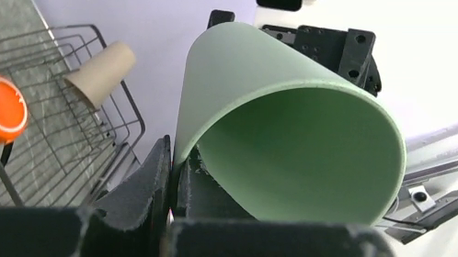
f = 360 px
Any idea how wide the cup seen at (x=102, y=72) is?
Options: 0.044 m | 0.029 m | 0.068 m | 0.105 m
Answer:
0.068 m
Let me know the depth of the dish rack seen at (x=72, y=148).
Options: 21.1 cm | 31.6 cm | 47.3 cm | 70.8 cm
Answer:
70.8 cm
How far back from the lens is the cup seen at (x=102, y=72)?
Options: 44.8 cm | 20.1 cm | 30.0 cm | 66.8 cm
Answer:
66.8 cm
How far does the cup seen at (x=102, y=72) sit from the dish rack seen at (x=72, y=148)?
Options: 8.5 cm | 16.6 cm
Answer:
16.6 cm
